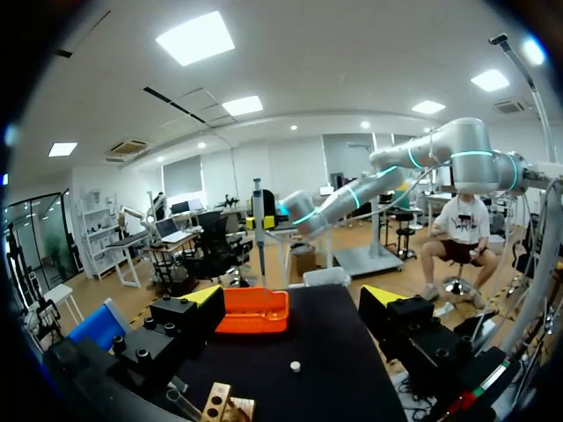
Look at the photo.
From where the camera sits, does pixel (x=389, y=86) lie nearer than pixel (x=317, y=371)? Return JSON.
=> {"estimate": false}
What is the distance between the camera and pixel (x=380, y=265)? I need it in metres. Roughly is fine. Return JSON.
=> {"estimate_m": 2.1}
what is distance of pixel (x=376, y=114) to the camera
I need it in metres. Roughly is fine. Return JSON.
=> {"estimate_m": 3.3}
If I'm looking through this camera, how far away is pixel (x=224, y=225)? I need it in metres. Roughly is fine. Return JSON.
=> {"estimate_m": 2.1}
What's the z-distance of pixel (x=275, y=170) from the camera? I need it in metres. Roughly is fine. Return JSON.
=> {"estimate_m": 5.1}
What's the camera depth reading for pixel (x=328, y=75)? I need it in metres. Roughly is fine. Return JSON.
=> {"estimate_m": 1.9}
